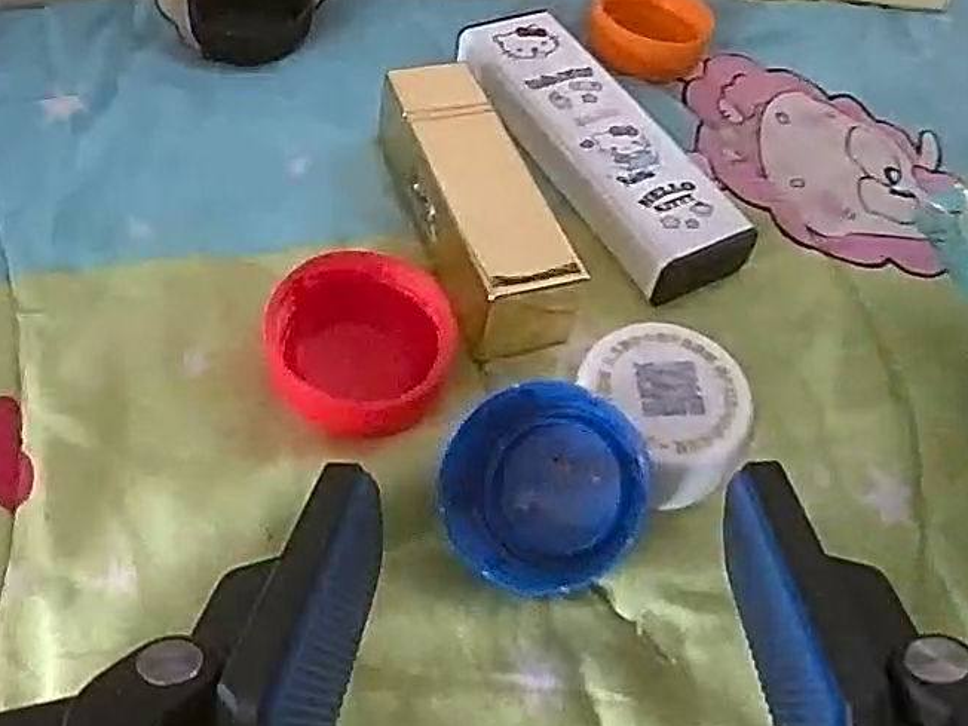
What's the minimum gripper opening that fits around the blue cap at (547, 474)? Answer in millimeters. 30
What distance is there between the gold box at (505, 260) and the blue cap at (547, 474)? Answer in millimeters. 37
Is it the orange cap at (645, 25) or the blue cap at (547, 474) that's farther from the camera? orange cap
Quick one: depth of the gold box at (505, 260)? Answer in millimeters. 149
